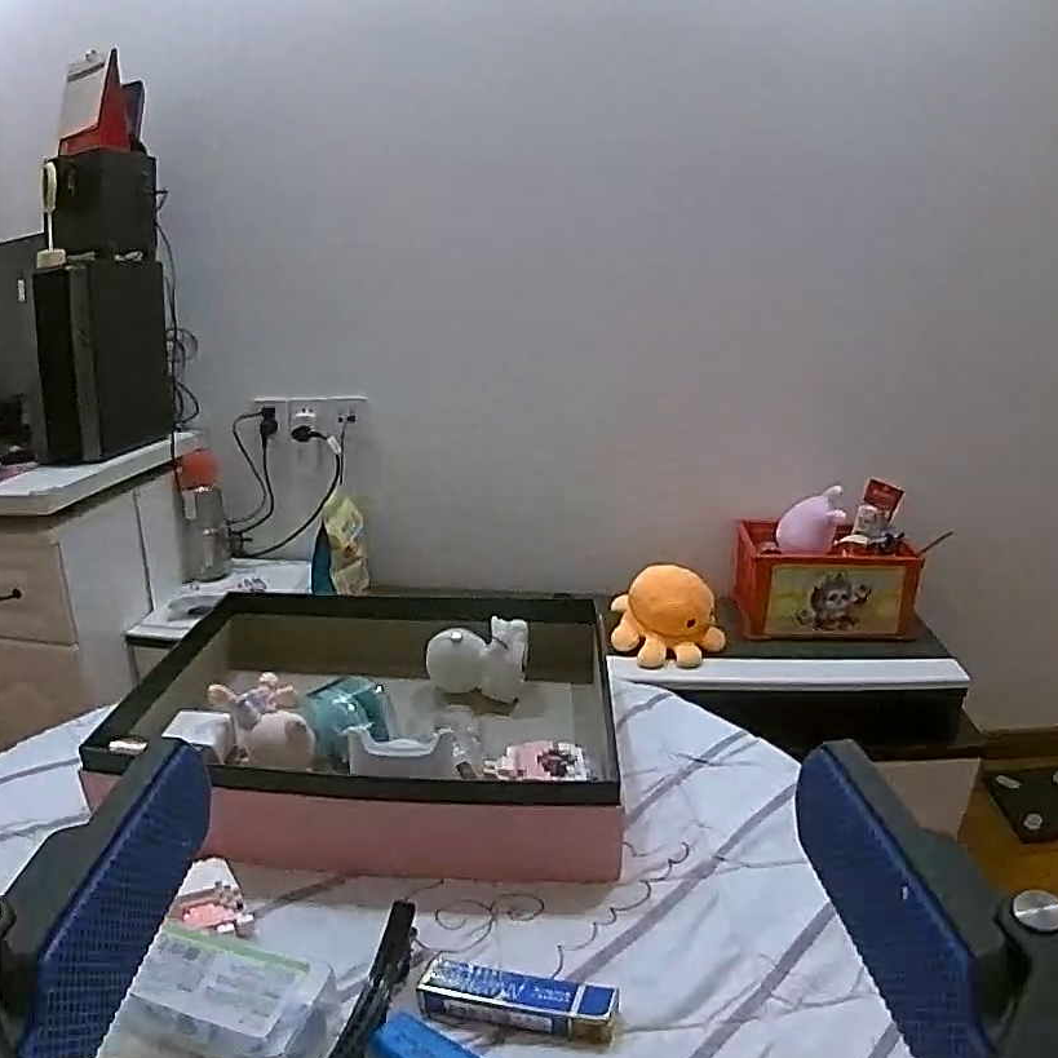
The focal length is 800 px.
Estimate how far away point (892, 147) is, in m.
1.265
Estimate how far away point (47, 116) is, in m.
1.450
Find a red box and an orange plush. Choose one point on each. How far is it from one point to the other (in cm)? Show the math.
Red box: at (788, 596), depth ≈ 130.6 cm
Orange plush: at (667, 607), depth ≈ 125.5 cm
Offset in the image plane ≈ 22.9 cm
Depth offset = 130.6 − 125.5 = 5.1 cm
Distance = √(offset in the image plane² + depth offset²) = √(22.9² + 5.1²) = 23.5 cm
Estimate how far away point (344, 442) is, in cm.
156.1
